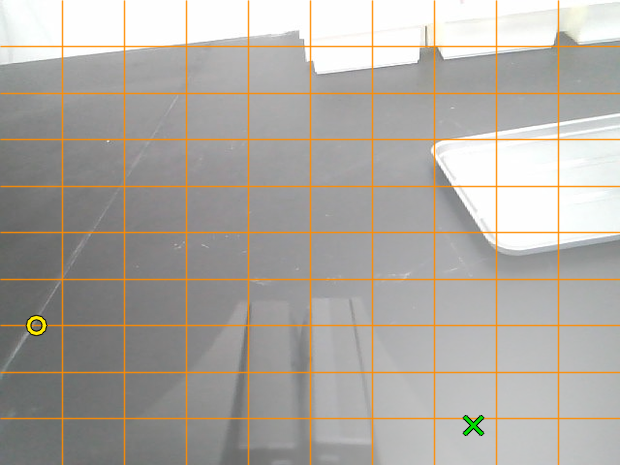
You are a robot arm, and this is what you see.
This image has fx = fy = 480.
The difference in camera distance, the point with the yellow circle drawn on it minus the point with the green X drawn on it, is nine centimetres.
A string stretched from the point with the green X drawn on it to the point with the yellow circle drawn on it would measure twenty-seven centimetres.
